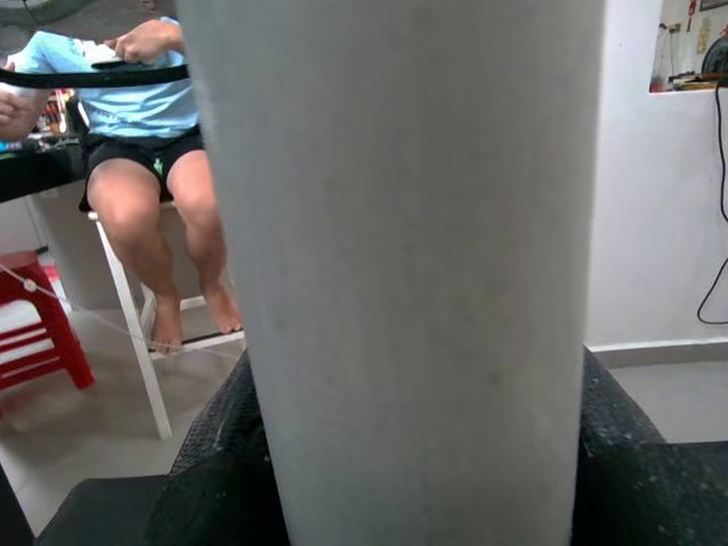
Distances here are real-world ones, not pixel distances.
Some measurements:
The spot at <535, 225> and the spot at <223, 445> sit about 5.1 centimetres from each other.
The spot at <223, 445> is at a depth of 6.1 centimetres.
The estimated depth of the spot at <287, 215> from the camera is 6.1 centimetres.
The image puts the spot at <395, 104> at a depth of 5.5 centimetres.
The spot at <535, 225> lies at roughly 6.0 centimetres from the camera.
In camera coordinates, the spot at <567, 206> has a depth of 6.2 centimetres.
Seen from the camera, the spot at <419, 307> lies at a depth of 6.0 centimetres.
